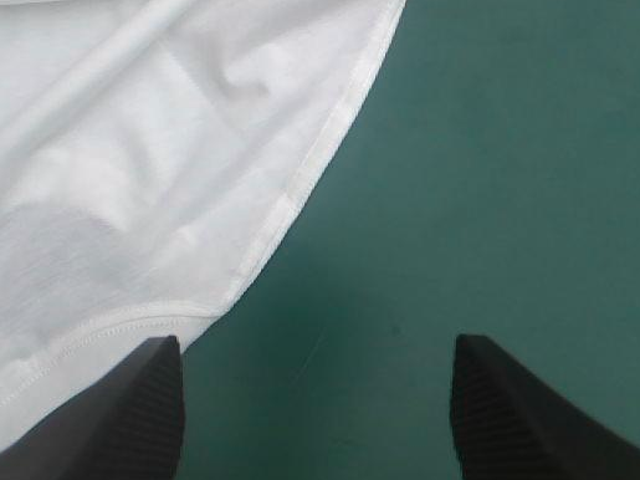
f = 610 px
the point at <554, 272> camera range: 29.0 cm
camera range to the T-shirt near <97, 136>: 27.2 cm
the point at <169, 221> → the T-shirt near <97, 136> length: 5.0 cm
